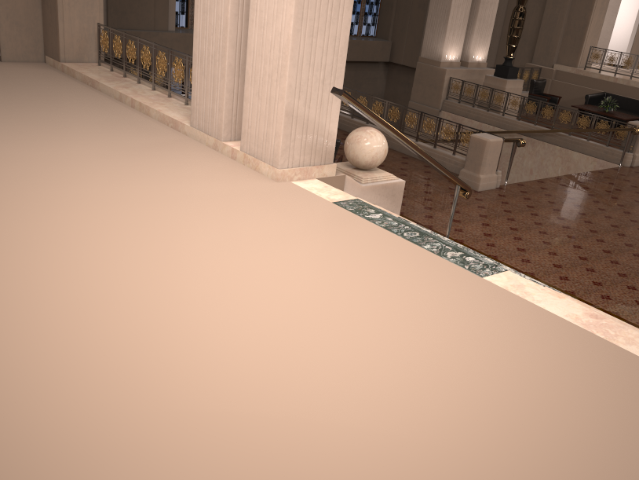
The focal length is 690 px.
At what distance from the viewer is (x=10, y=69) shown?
34.6 feet

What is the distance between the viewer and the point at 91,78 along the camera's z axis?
10009 millimetres

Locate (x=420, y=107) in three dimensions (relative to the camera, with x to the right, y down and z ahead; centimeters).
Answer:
(254, -332, 1775)

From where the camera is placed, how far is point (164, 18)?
19.6 m

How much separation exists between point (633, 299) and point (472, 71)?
36.4ft

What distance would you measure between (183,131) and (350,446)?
18.9 feet

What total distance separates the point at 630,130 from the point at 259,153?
9272 mm

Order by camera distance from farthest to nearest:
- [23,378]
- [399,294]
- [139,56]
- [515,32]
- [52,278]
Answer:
[515,32], [139,56], [399,294], [52,278], [23,378]

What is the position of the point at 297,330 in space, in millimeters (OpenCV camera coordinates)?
(-130, 543, 4130)

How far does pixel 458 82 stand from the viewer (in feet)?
55.8

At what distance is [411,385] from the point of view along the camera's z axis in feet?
12.2

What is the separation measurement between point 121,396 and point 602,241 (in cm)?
781

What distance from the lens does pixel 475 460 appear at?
10.4 ft

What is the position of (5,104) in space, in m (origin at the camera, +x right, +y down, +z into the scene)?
(-3.78, -1.63, 8.52)

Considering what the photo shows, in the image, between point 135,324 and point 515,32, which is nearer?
point 135,324

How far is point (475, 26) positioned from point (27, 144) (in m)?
13.2

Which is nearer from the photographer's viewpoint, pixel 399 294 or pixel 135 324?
pixel 135 324

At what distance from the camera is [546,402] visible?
370 centimetres

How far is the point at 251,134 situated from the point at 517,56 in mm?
16083

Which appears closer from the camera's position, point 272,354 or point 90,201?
point 272,354

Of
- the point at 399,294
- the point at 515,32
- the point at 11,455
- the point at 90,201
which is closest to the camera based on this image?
the point at 11,455

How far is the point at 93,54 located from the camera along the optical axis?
1114cm

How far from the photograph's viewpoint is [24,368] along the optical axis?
3.43 m
